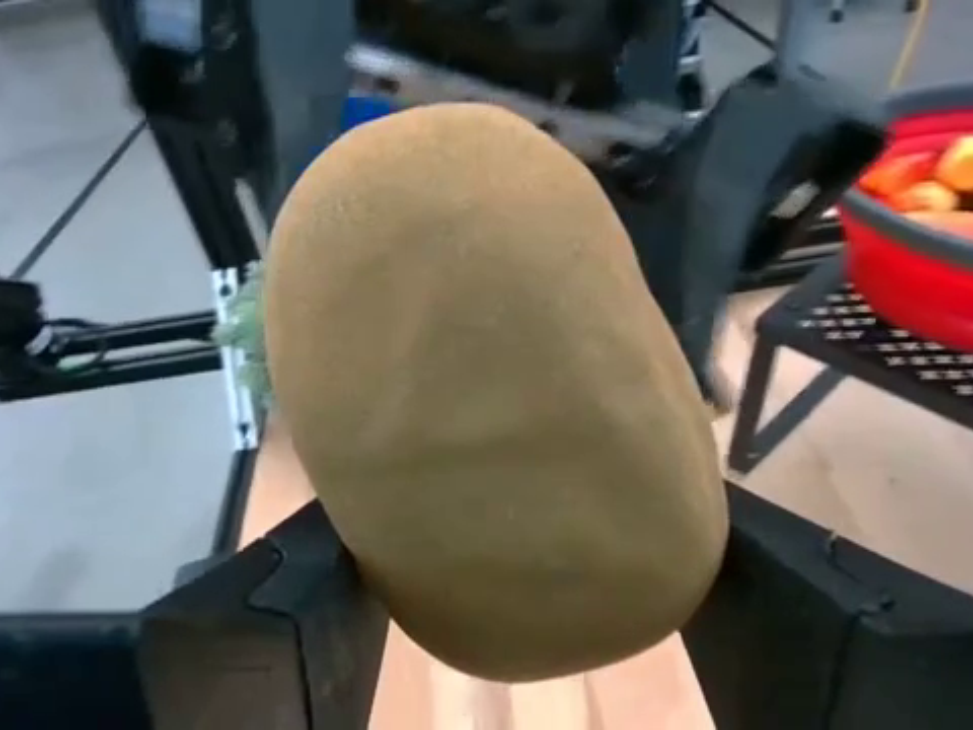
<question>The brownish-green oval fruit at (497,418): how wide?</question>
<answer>approx. 42 mm</answer>
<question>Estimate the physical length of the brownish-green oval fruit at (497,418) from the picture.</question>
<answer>approx. 65 mm</answer>
